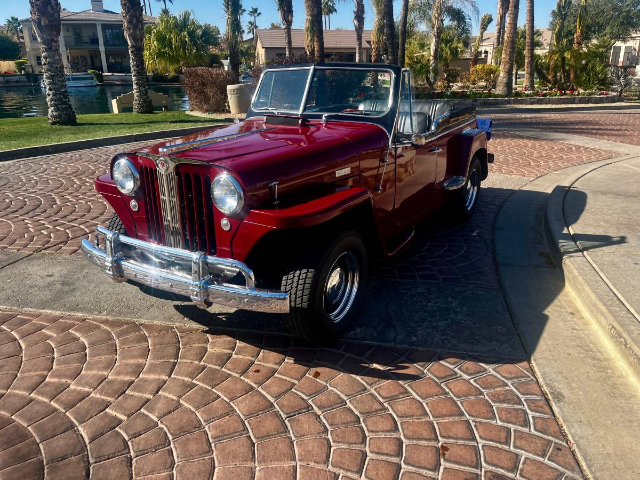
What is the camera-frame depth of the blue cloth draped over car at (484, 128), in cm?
623.0
